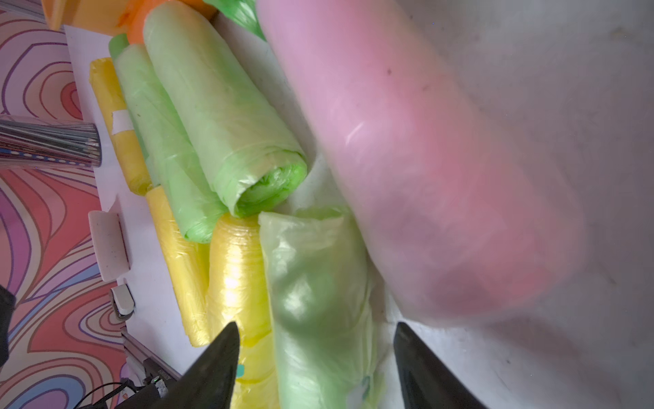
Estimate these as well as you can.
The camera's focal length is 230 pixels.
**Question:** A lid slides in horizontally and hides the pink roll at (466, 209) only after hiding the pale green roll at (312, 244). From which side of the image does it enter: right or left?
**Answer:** left

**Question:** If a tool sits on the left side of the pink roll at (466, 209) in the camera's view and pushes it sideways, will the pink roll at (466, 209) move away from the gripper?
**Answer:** yes

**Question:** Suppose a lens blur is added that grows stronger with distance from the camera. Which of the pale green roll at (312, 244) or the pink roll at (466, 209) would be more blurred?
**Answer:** the pale green roll

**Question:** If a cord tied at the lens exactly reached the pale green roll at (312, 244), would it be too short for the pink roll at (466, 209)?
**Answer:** no

